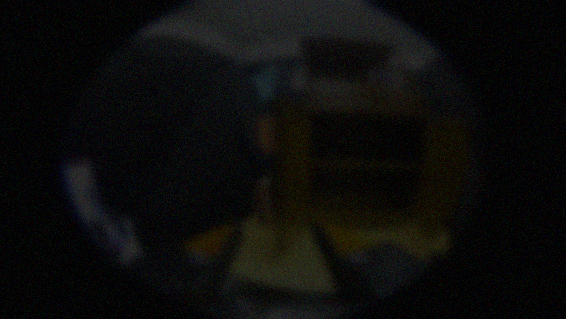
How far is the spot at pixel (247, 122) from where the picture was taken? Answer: About 1.010 m
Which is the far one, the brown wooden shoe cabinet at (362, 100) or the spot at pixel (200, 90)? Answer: The spot at pixel (200, 90)
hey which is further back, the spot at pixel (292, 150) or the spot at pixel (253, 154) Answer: The spot at pixel (253, 154)
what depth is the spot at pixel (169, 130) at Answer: About 0.575 m
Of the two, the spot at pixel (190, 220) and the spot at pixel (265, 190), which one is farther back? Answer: The spot at pixel (190, 220)
